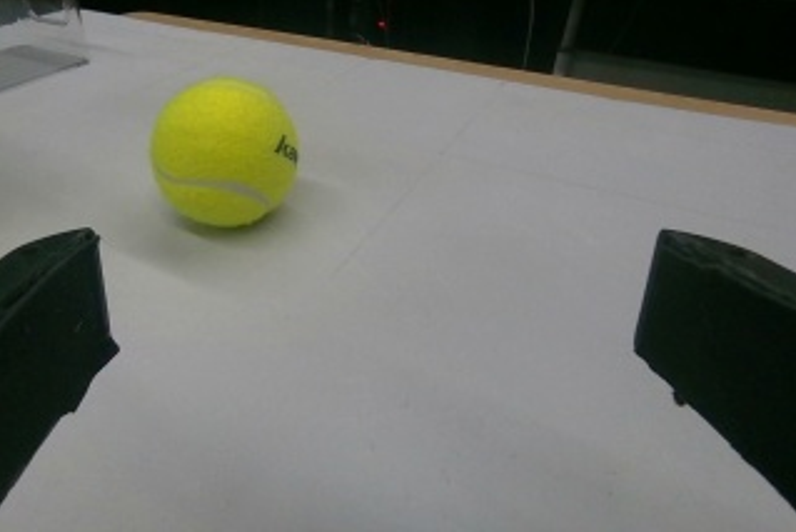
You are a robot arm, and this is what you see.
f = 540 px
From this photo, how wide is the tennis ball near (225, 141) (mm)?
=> 61 mm
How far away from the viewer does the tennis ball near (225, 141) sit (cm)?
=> 21.4 cm
